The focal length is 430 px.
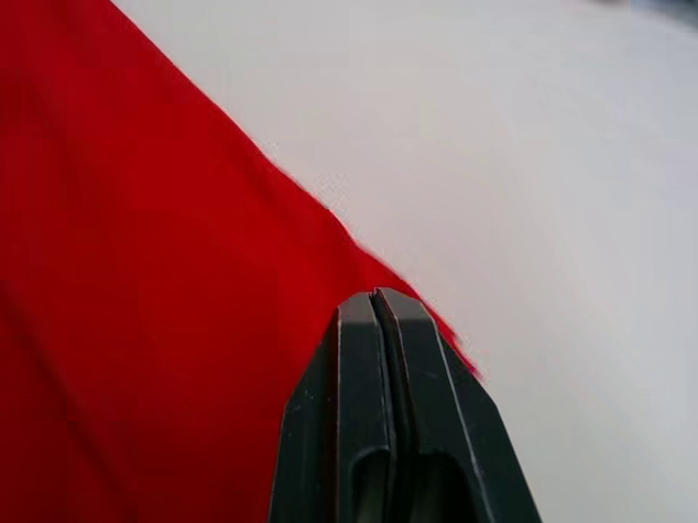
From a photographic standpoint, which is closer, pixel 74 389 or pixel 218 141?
pixel 74 389

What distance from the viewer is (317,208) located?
0.170m

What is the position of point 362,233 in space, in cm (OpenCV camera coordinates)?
(0.5, -1.1, 16.8)

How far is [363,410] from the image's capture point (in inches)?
2.34

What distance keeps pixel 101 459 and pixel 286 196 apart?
105 mm

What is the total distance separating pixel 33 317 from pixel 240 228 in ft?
0.219

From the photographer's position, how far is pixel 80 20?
205mm

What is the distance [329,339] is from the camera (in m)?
0.074

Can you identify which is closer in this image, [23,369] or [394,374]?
[394,374]

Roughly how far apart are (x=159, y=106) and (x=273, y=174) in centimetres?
6.1

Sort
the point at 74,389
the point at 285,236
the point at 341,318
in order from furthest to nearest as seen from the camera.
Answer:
the point at 285,236, the point at 74,389, the point at 341,318

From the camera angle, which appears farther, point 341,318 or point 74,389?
point 74,389

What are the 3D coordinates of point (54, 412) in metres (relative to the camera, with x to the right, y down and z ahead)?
(-0.075, 0.038, 0.109)

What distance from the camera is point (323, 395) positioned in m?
0.064

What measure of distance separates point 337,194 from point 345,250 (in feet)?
0.106

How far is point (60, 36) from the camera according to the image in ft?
0.643

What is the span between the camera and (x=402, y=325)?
0.072 meters

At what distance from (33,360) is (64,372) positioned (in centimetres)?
1.1

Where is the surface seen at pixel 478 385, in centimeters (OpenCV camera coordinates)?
(1.9, 1.9, 6.5)

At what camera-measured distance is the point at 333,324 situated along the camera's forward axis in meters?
0.077

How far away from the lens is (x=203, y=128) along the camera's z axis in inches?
7.23

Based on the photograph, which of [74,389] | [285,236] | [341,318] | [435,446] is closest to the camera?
[435,446]

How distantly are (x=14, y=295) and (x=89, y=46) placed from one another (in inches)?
5.18
